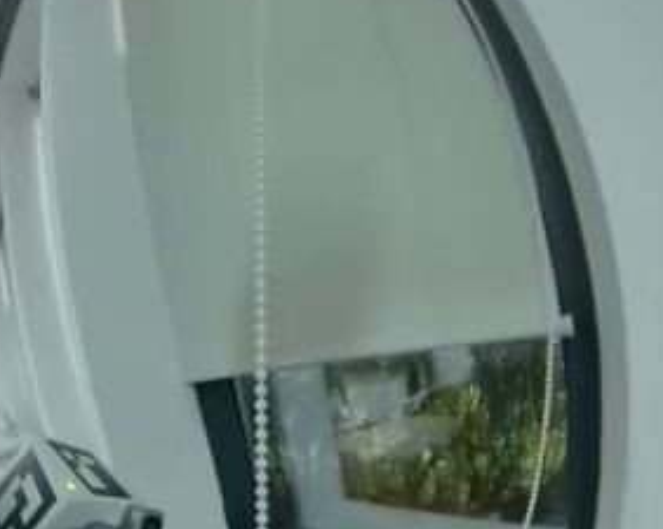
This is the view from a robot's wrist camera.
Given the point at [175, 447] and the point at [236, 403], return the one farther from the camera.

The point at [236, 403].

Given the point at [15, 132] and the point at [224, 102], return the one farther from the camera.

The point at [15, 132].

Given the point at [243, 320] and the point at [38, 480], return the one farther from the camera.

The point at [243, 320].

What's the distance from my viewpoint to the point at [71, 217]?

26.0 inches.

